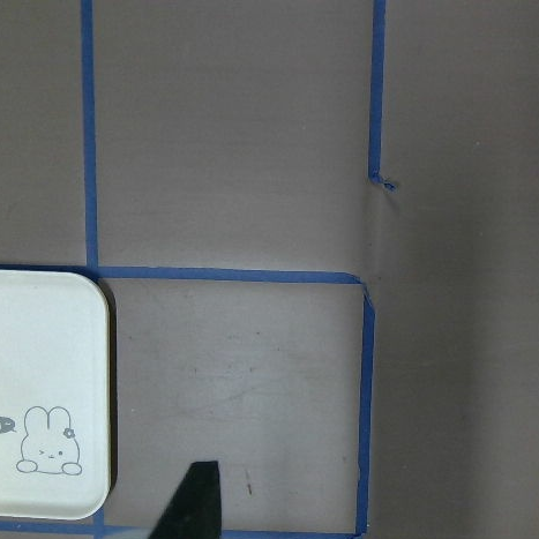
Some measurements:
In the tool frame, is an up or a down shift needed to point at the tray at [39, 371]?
Down
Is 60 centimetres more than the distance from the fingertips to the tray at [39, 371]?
Yes
